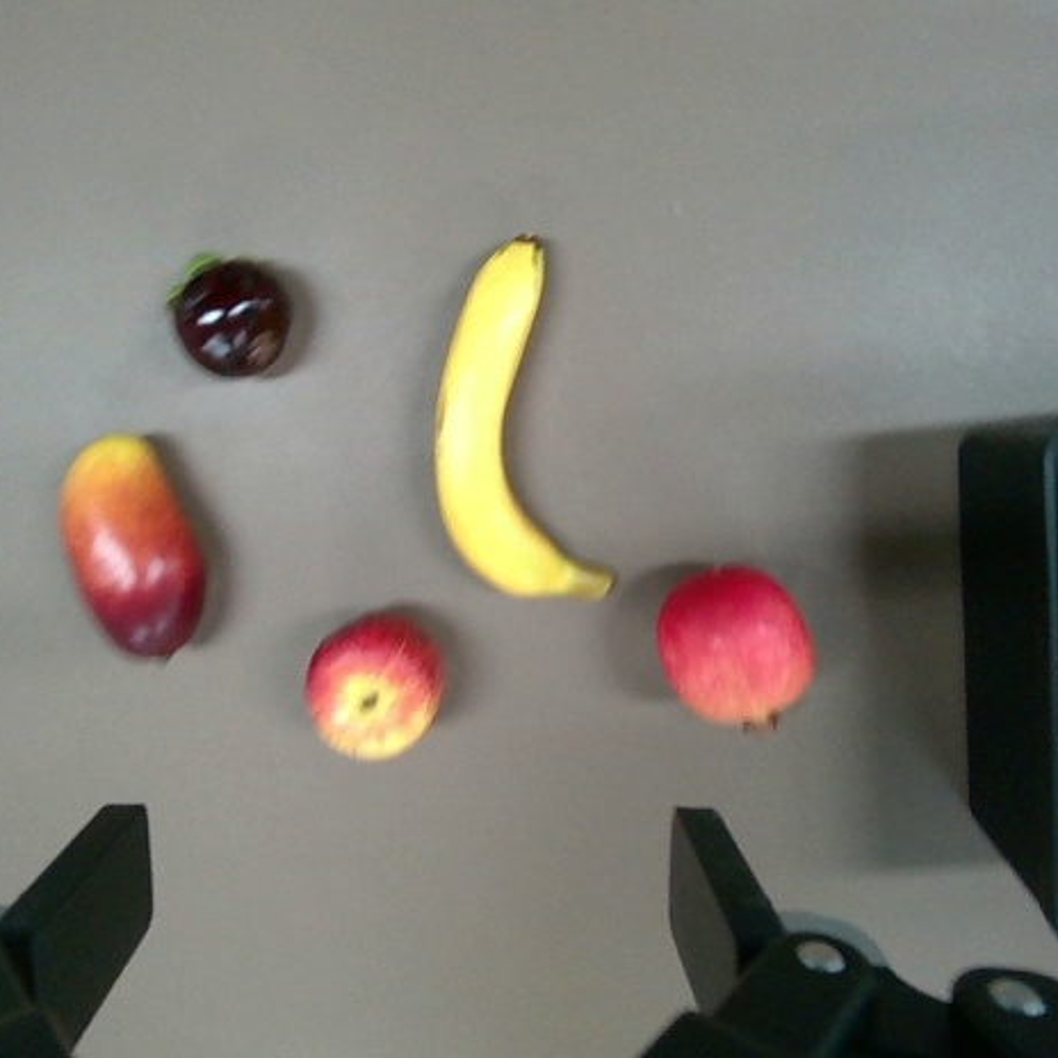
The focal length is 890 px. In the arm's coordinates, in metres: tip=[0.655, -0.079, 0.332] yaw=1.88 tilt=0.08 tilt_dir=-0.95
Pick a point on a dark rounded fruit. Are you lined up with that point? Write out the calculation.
Dark rounded fruit: at (233, 306)
Going straight down, the gripper lands at: (489, 573)
Offset right in the picture: about -0.122 m
Offset up in the picture: about 0.138 m
Picture right, in the arm's axes = (cos(yaw), sin(yaw)) = (cos(1.88), sin(1.88)) = (-0.304, 0.953)
Picture up, in the arm's axes = (-sin(yaw), cos(yaw)) = (-0.953, -0.304)
Move = offset right * picture right + offset up * picture up = -0.122 * (-0.304, 0.953) + 0.138 * (-0.953, -0.304) = (-0.094, -0.158) m
Target = tip + move = (0.655, -0.079) + (-0.094, -0.158) = (0.561, -0.237) m
Length of the move = sqrt((-0.094)^2 + (-0.158)^2) = 0.184 m
Lined up (within 0.02 m)? 0.184 >= 0.02, so no
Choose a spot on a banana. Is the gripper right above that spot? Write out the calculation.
Banana: at (507, 550)
Going straight down, the gripper lands at: (489, 573)
Offset right in the picture: about 0.010 m
Offset up in the picture: about 0.012 m
Picture right, in the arm's axes = (cos(yaw), sin(yaw)) = (cos(1.88), sin(1.88)) = (-0.304, 0.953)
Picture up, in the arm's axes = (-sin(yaw), cos(yaw)) = (-0.953, -0.304)
Move = offset right * picture right + offset up * picture up = 0.010 * (-0.304, 0.953) + 0.012 * (-0.953, -0.304) = (-0.014, 0.006) m
Target = tip + move = (0.655, -0.079) + (-0.014, 0.006) = (0.641, -0.073) m
Length of the move = sqrt((-0.014)^2 + 0.006^2) = 0.015 m
Lined up (within 0.02 m)? 0.015 < 0.02, so yes
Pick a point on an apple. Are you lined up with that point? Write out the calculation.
Apple: at (375, 676)
Going straight down, the gripper lands at: (489, 573)
Offset right in the picture: about -0.057 m
Offset up in the picture: about -0.047 m
Picture right, in the arm's axes = (cos(yaw), sin(yaw)) = (cos(1.88), sin(1.88)) = (-0.304, 0.953)
Picture up, in the arm's axes = (-sin(yaw), cos(yaw)) = (-0.953, -0.304)
Move = offset right * picture right + offset up * picture up = -0.057 * (-0.304, 0.953) + (-0.047) * (-0.953, -0.304) = (0.062, -0.040) m
Target = tip + move = (0.655, -0.079) + (0.062, -0.040) = (0.717, -0.119) m
Length of the move = sqrt(0.062^2 + (-0.040)^2) = 0.074 m
Lined up (within 0.02 m)? 0.074 >= 0.02, so no
